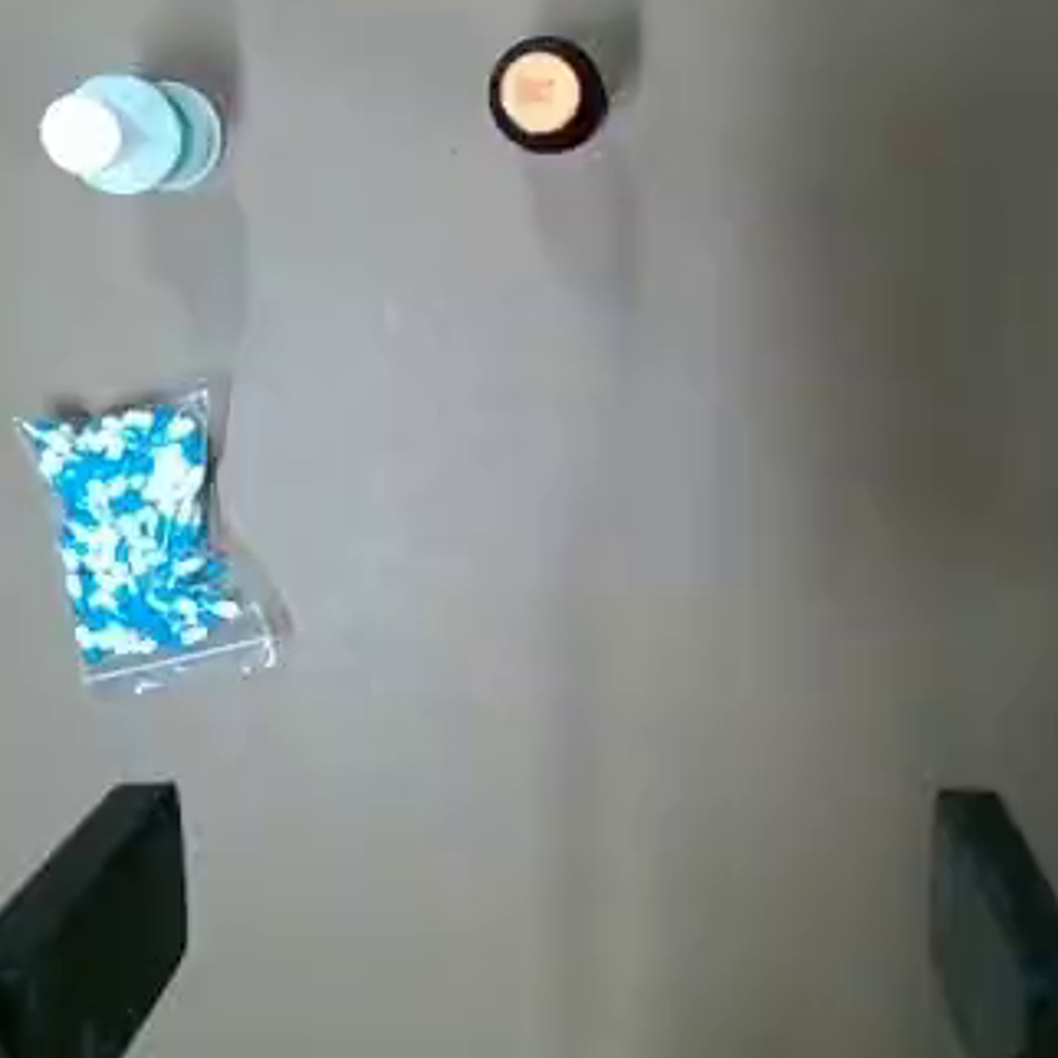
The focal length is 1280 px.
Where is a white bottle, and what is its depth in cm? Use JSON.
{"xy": [126, 133], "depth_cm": 47.3}
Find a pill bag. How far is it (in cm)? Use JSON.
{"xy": [156, 593], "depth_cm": 58.8}
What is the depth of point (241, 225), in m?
0.566
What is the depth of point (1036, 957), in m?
0.106
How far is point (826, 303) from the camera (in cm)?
57.4
